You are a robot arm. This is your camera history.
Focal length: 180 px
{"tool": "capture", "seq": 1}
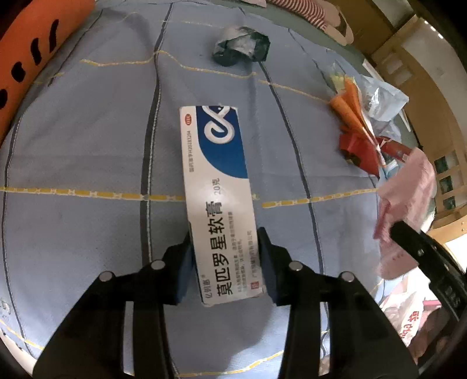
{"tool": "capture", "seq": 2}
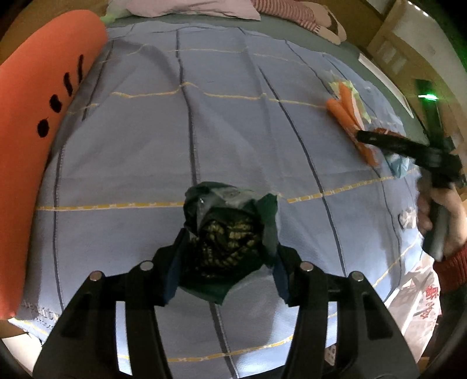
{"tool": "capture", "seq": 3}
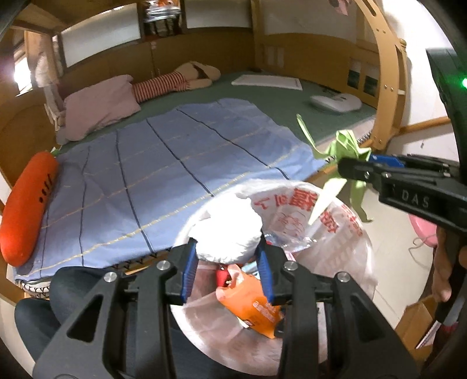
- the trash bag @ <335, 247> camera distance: 26 centimetres
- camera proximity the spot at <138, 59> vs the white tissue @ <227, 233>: the white tissue @ <227, 233>
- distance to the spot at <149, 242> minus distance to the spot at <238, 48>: -112 centimetres
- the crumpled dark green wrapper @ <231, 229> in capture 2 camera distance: 10 centimetres
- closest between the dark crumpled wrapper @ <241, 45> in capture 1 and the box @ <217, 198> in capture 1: the box
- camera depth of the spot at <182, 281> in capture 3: 7 centimetres
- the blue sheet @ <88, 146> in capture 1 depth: 11 centimetres
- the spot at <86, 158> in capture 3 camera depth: 58 centimetres
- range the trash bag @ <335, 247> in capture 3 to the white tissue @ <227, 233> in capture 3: 26 centimetres
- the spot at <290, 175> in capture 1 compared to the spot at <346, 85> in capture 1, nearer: the spot at <290, 175> in capture 1
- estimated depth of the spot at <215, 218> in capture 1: 10 centimetres
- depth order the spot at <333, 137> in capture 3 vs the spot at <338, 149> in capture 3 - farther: the spot at <333, 137> in capture 3
